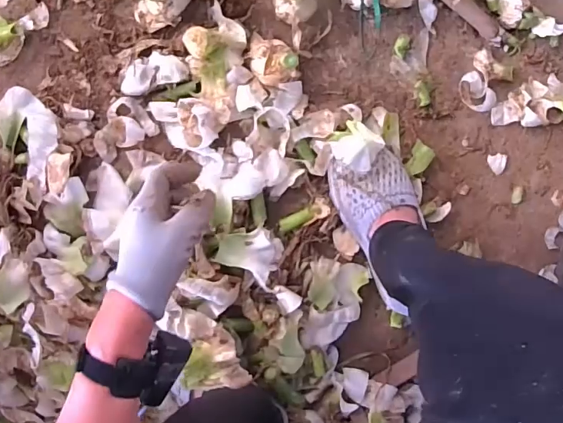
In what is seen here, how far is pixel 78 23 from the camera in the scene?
492mm

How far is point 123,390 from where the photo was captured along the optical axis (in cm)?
33.3

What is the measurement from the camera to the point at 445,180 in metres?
0.591

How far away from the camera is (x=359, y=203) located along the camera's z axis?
0.539 m

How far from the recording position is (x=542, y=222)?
0.629 m

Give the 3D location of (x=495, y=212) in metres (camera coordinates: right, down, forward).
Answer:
(0.300, 0.009, 0.619)

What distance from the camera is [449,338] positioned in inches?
10.93

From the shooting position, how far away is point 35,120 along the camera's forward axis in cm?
47.3

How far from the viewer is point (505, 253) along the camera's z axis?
2.061ft

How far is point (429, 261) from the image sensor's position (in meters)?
0.381
